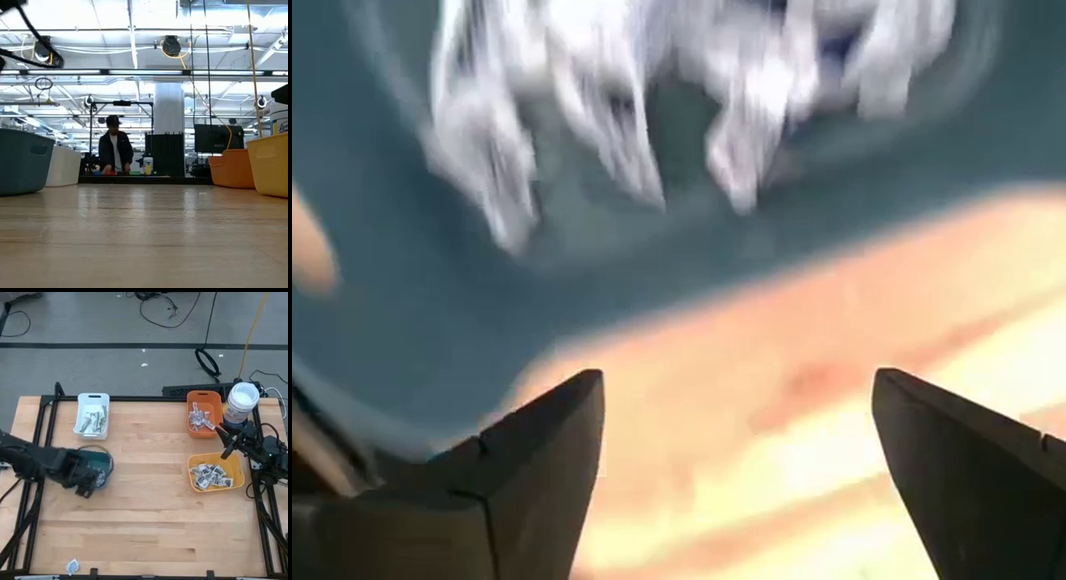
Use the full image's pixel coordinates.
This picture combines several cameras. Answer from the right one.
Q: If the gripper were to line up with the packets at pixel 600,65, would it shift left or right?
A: left
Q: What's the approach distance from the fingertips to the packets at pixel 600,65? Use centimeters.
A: 6.9 cm
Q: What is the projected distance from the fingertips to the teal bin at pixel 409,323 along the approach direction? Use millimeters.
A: 49 mm
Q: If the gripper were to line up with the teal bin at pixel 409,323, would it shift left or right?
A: left
